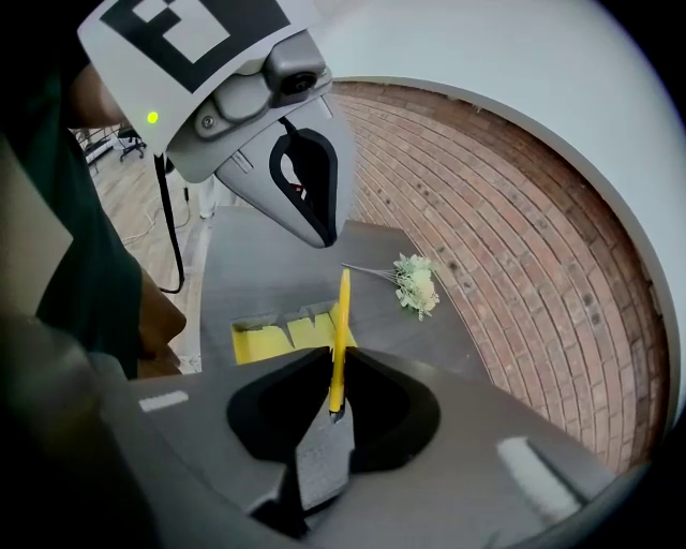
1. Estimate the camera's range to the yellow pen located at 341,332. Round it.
It's roughly 5 inches from the lens.
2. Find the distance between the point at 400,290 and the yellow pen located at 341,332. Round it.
Estimated: 17 inches.
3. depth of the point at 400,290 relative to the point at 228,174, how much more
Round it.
by 17 inches
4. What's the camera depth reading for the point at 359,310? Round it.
The point at 359,310 sits about 16 inches away.
